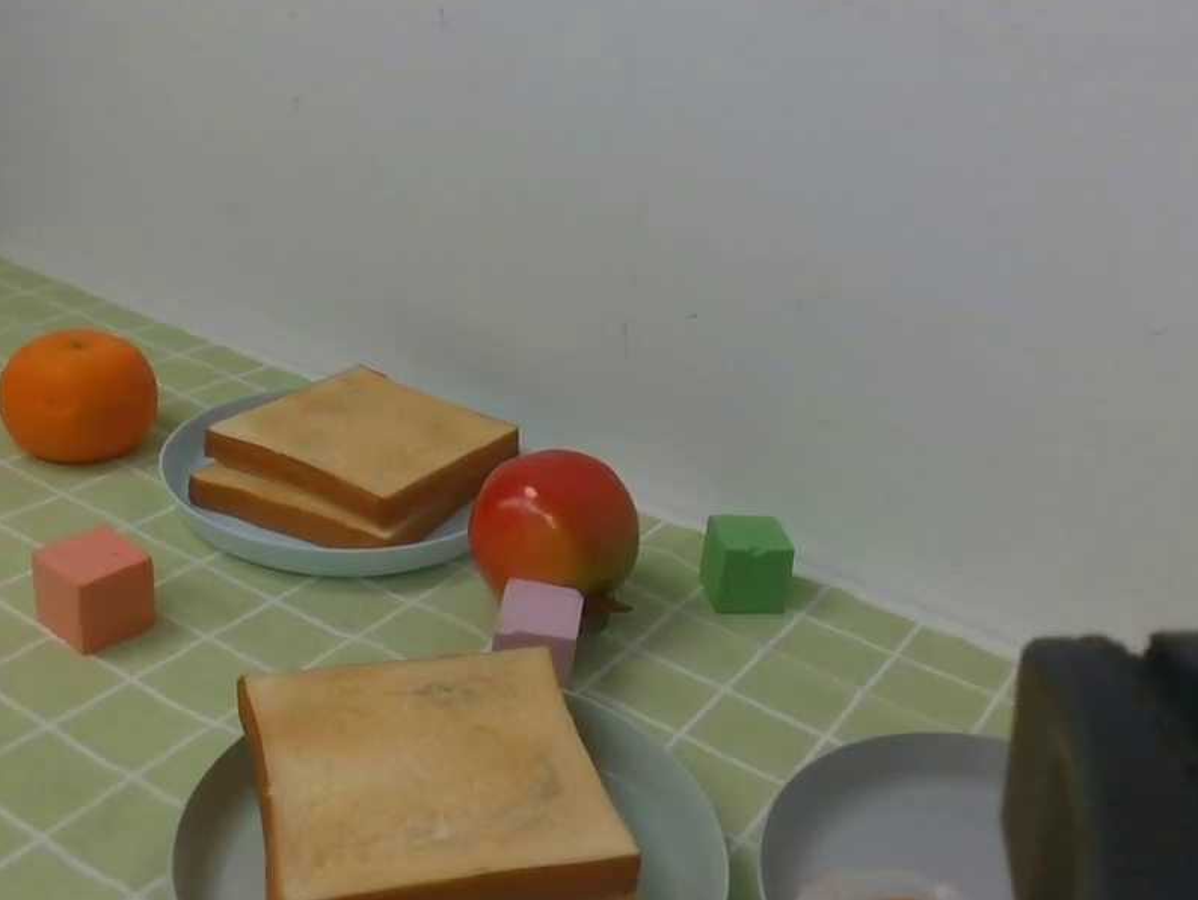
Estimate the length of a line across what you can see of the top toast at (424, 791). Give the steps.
Real span ≈ 11.1 cm
Endpoints: (260, 808), (597, 774)
Span in the image = √((597 − 260)² + (808 − 774)²) = 339 px
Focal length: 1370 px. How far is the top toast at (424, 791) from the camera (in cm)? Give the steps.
Distance from the camera = focal length × real span ÷ span in the image = 1370 × 11.1 ÷ 339 = 44.9 cm
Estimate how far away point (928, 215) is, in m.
0.614
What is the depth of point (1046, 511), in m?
0.624
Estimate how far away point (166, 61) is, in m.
0.849
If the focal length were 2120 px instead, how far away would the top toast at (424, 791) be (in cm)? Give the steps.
Distance from the camera = focal length × real span ÷ span in the image = 2120 × 11.1 ÷ 339 = 69.4 cm
